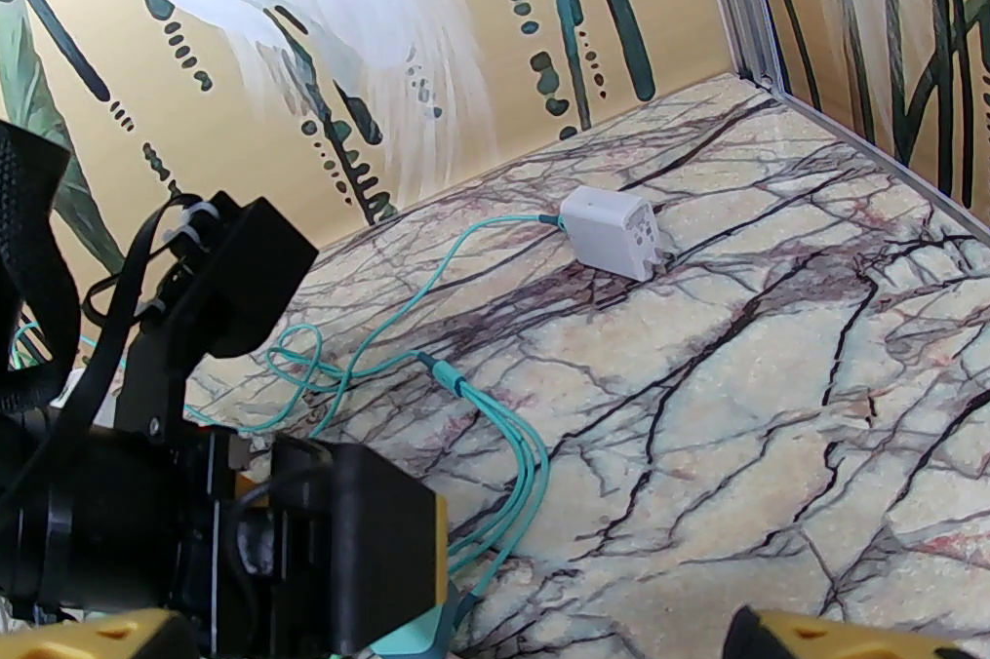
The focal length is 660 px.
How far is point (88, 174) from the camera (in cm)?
55.2
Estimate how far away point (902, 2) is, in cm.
33.9
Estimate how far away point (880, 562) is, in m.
0.199
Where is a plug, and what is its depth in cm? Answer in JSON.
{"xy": [612, 229], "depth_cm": 37.2}
